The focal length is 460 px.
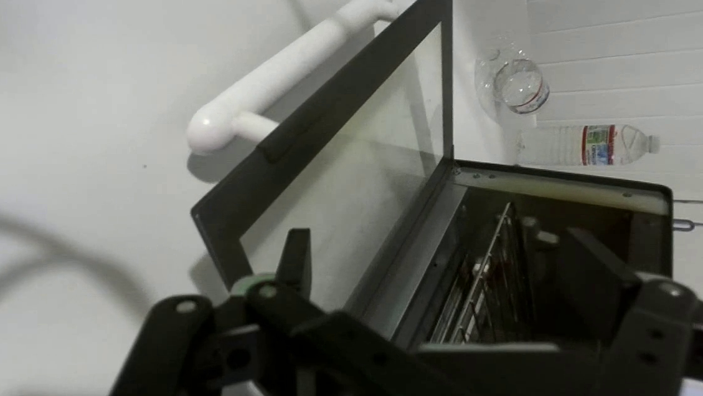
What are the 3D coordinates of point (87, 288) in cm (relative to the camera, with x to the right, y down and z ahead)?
(-10.8, 3.7, 18.7)

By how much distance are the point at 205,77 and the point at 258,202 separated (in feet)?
0.271

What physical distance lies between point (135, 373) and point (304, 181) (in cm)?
21.5

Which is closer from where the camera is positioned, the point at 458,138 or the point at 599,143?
the point at 458,138

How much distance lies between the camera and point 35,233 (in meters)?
0.170

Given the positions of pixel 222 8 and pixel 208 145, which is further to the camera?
pixel 222 8

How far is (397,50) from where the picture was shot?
10.93 inches

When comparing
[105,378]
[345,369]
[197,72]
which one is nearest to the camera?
[345,369]

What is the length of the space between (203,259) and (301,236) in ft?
0.347

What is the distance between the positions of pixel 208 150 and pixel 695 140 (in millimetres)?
1283

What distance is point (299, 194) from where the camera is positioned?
0.294 m

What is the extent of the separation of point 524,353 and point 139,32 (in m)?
0.194

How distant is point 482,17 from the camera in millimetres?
570

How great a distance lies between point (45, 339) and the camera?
0.175 m

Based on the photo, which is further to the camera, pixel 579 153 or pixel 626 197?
pixel 579 153

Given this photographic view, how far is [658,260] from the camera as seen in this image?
1.059 ft

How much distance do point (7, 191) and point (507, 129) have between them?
2.133ft

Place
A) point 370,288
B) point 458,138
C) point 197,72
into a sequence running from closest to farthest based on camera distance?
point 197,72
point 370,288
point 458,138

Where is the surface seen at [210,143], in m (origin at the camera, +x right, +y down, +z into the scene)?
(-0.063, -0.024, 0.201)

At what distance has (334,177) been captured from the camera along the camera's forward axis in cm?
32.6

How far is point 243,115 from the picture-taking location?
0.207m

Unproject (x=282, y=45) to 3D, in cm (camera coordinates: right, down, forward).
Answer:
(-4.1, -9.1, 27.2)

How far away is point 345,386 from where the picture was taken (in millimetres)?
84
